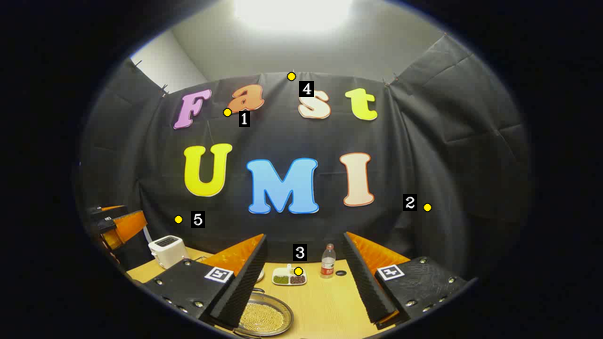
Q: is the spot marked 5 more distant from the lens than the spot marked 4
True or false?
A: False
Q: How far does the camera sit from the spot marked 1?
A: 783 millimetres
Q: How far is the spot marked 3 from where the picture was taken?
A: 583 millimetres
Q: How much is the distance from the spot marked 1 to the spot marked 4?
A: 520 millimetres
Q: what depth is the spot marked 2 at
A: 554 millimetres
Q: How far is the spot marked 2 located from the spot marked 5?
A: 1369 millimetres
